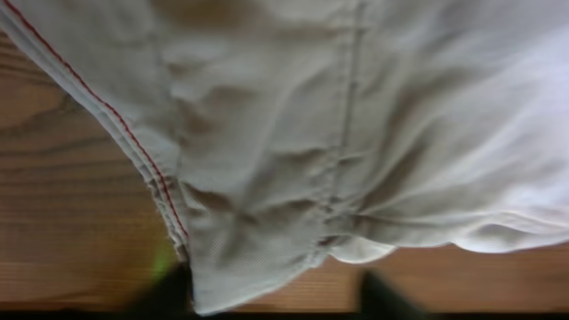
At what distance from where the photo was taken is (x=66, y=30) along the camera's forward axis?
0.240ft

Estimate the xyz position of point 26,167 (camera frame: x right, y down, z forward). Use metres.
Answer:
(-0.093, 0.003, 0.110)

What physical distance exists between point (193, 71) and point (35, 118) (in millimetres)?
55

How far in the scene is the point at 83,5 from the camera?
70mm

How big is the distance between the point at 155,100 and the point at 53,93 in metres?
0.030

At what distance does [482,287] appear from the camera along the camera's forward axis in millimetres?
263

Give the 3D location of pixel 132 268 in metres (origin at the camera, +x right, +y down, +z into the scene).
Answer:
(-0.088, 0.063, 0.178)

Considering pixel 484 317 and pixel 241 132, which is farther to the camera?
pixel 484 317

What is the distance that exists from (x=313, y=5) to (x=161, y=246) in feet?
0.456

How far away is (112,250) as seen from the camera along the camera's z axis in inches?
6.33

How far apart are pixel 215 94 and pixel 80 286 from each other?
177 millimetres

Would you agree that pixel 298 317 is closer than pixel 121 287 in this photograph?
No

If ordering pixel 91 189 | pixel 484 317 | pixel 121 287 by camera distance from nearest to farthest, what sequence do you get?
pixel 91 189 → pixel 121 287 → pixel 484 317

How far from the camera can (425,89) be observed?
93 millimetres

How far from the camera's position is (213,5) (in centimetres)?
7.3

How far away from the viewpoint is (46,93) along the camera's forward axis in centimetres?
8.9

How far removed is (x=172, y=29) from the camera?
74 mm

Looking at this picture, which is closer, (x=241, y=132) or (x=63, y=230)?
(x=241, y=132)

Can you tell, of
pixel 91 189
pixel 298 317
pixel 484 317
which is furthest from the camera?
pixel 484 317

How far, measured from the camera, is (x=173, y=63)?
0.081 m

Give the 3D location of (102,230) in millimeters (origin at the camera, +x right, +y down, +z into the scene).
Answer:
(-86, 33, 145)

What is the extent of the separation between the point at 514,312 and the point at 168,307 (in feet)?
1.295
